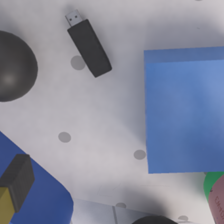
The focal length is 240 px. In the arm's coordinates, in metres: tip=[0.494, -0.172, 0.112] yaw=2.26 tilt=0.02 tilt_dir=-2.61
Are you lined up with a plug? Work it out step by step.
Plug: pixel (88, 44)
Spot straight below the gripper: (133, 107)
Gap right in the image ≈ -0.028 m
Gap up in the image ≈ 0.044 m
Image right, in the arm's axes = (cos(yaw), sin(yaw)) = (cos(2.26), sin(2.26)) = (-0.636, 0.772)
Image up, in the arm's axes = (-sin(yaw), cos(yaw)) = (-0.772, -0.636)
Move = gap right * image right + gap up * image up = -0.028 * (-0.636, 0.772) + 0.044 * (-0.772, -0.636) = (-0.016, -0.050) m
Target = tip + move = (0.494, -0.172) + (-0.016, -0.050) = (0.478, -0.222) m
Length of the move = sqrt((-0.016)^2 + (-0.050)^2) = 0.052 m
Lined up (within 0.02 m)? 0.052 >= 0.02, so no
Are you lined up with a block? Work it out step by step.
Block: pixel (198, 107)
Spot straight below the gripper: (133, 107)
Gap right in the image ≈ 0.036 m
Gap up in the image ≈ 0.016 m
Image right, in the arm's axes = (cos(yaw), sin(yaw)) = (cos(2.26), sin(2.26)) = (-0.636, 0.772)
Image up, in the arm's axes = (-sin(yaw), cos(yaw)) = (-0.772, -0.636)
Move = gap right * image right + gap up * image up = 0.036 * (-0.636, 0.772) + 0.016 * (-0.772, -0.636) = (-0.035, 0.018) m
Target = tip + move = (0.494, -0.172) + (-0.035, 0.018) = (0.459, -0.154) m
Length of the move = sqrt((-0.035)^2 + 0.018^2) = 0.039 m
Lined up (within 0.02 m)? 0.039 >= 0.02, so no
